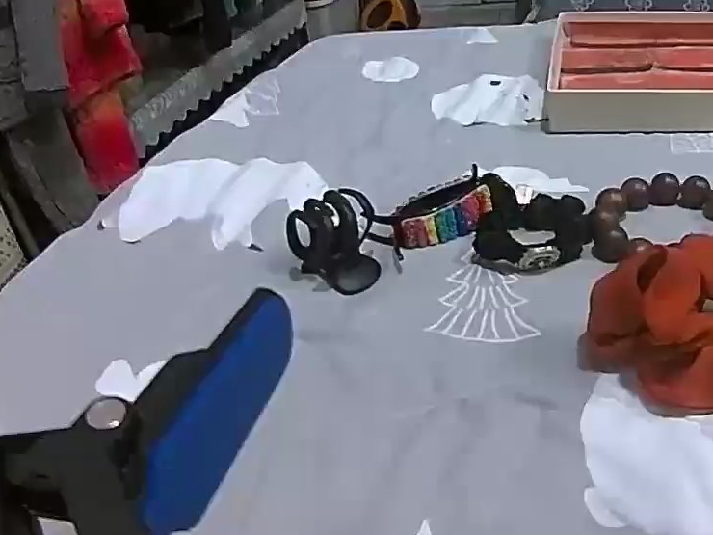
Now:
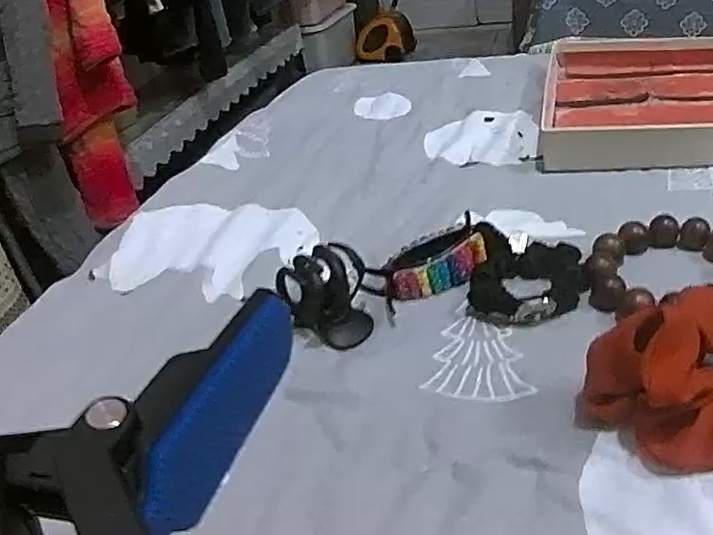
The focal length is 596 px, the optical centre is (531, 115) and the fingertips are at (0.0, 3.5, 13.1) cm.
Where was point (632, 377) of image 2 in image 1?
[634, 317]
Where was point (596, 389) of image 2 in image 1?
[600, 329]
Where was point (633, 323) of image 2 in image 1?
[636, 262]
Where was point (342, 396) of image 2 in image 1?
[349, 338]
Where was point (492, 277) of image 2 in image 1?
[498, 227]
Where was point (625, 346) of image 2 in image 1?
[628, 286]
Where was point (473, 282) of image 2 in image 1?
[479, 232]
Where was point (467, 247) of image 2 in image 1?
[474, 197]
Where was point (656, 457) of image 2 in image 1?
[656, 397]
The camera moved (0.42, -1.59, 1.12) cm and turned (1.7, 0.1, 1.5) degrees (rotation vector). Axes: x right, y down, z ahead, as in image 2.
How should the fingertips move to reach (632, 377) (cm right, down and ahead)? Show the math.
In image 1: (634, 317)
Lens distortion: too large to triangulate
Depth ≈ 21.7 cm
Right of the camera ≈ 4.0 cm
Down from the camera ≈ 10.4 cm
Offset = (right, down, depth) - fingertips = (4.0, 10.4, 21.7) - (0.0, 3.5, 13.1) = (4.0, 6.9, 8.6) cm
If I closed now, would that point be between the fingertips? no
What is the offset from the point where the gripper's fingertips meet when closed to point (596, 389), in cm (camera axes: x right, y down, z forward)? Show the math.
In image 1: (600, 329)
Lens distortion: too large to triangulate
Depth ≈ 22.3 cm
Right of the camera ≈ 2.6 cm
Down from the camera ≈ 11.2 cm
Offset = (right, down, depth) - fingertips = (2.6, 11.2, 22.3) - (0.0, 3.5, 13.1) = (2.6, 7.7, 9.2) cm
If I closed now, would that point be between the fingertips? no
